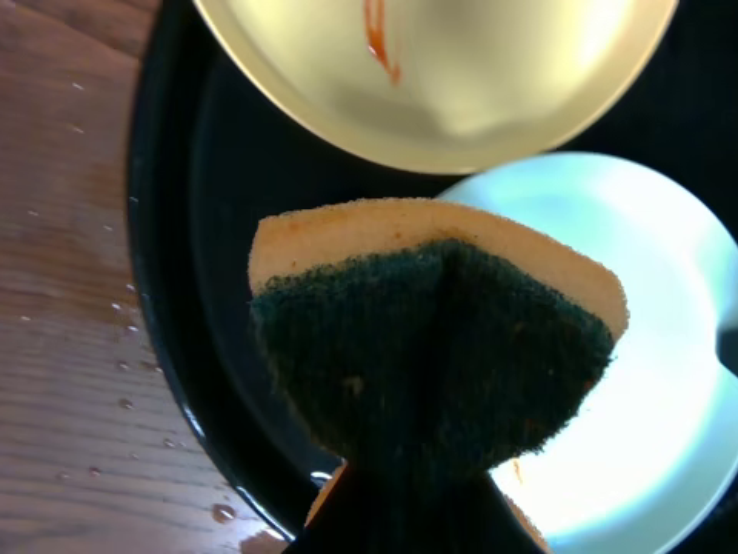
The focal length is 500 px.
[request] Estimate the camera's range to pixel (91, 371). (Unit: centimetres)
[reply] Depth: 20.7 cm.
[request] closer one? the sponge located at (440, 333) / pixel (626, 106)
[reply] That would be the sponge located at (440, 333).
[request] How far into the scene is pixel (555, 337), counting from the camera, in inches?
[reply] About 2.5 in.
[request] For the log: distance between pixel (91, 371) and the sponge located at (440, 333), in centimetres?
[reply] Looks like 18.7 cm.
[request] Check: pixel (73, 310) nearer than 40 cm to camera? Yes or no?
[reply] Yes.
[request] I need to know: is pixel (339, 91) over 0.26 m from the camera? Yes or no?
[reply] No.
